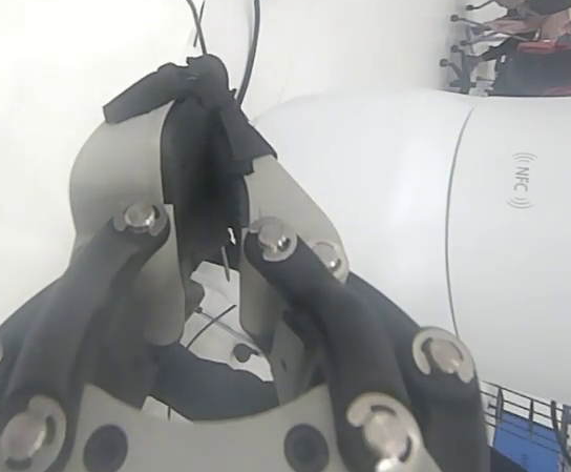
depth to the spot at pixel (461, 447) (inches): 3.0
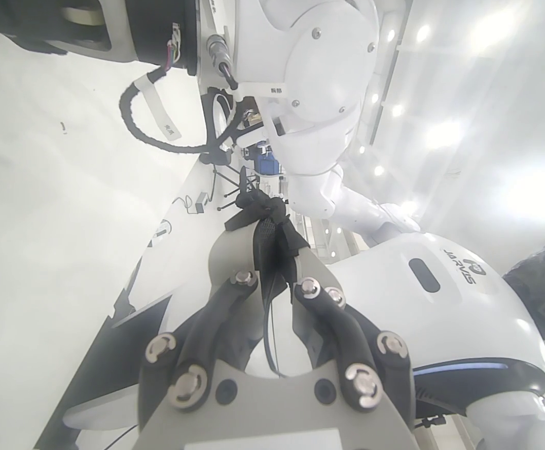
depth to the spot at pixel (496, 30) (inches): 130.9
